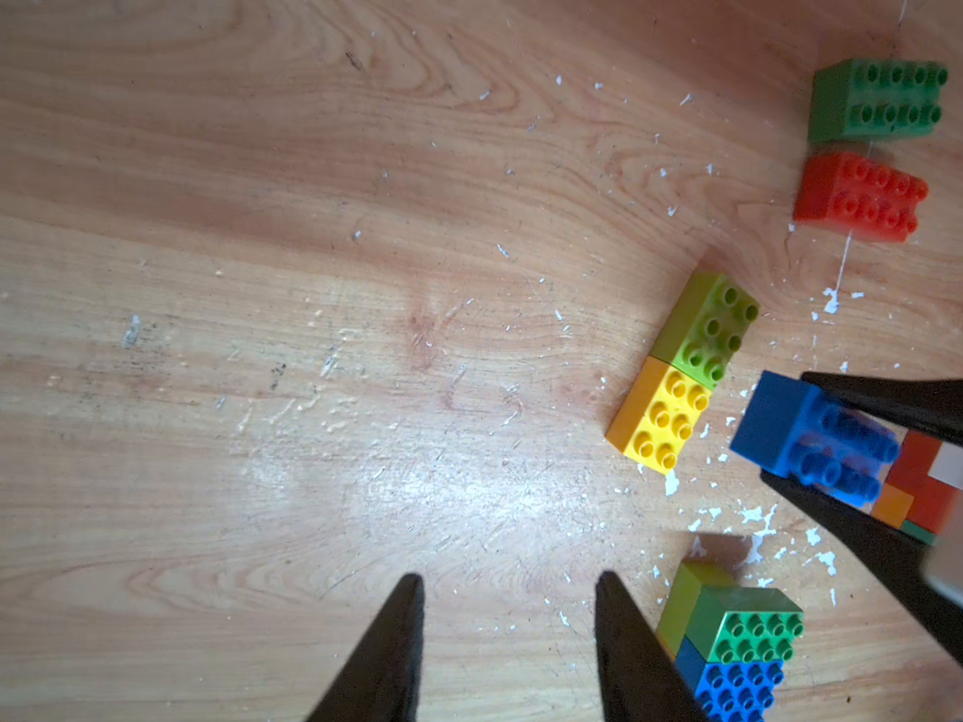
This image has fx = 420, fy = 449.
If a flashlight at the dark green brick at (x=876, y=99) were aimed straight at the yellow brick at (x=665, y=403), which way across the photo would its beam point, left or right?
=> left
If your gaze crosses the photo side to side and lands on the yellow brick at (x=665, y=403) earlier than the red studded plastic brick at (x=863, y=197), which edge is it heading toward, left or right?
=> right
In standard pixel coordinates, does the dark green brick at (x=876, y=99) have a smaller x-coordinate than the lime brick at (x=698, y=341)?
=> no
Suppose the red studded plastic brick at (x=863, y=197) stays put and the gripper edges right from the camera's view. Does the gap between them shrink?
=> yes
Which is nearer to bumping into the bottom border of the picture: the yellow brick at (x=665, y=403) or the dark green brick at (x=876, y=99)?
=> the yellow brick
